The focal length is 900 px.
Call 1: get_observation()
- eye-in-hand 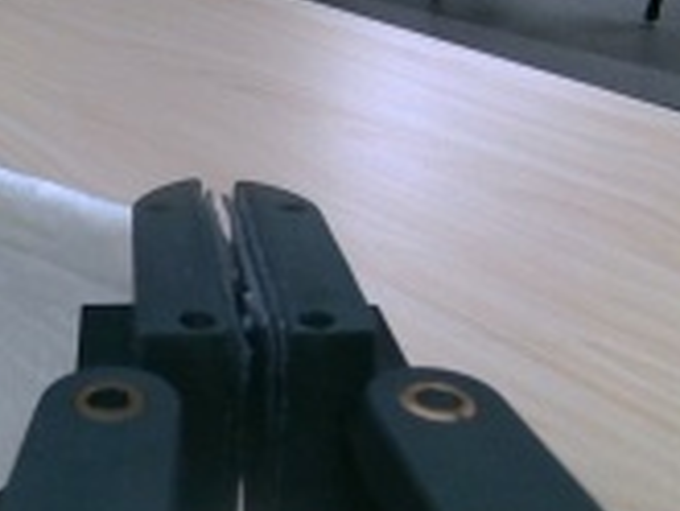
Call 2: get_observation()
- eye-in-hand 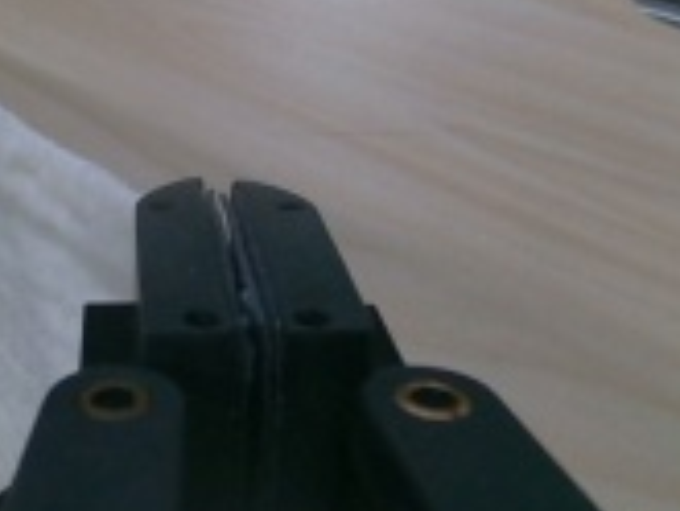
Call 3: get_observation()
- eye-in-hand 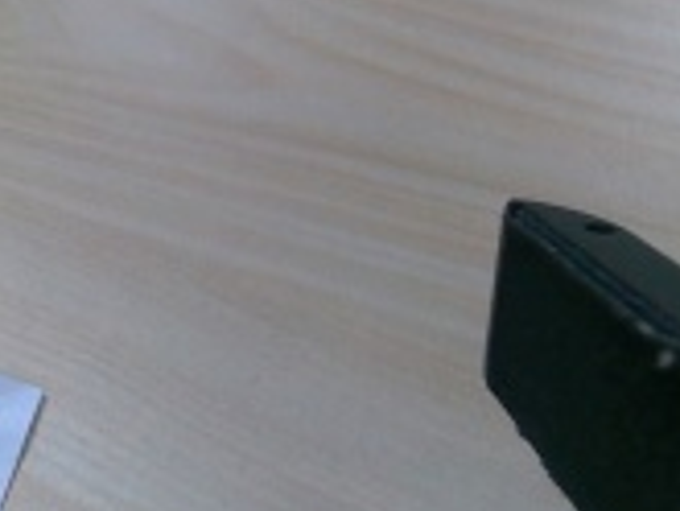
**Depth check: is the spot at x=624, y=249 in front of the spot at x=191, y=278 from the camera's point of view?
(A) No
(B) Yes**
B

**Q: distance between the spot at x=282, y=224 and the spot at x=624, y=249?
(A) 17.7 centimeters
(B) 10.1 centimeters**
B

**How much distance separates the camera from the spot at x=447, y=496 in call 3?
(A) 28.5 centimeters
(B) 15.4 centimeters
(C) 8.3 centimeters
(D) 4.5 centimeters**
B

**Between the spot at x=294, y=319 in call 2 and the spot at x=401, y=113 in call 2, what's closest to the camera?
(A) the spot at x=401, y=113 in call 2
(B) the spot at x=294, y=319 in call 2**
B

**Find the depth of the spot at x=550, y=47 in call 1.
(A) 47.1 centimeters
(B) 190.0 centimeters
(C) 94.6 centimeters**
B

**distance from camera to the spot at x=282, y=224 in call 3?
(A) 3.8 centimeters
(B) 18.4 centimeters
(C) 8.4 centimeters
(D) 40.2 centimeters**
B

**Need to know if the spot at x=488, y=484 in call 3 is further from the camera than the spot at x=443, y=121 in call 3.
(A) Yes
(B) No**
B

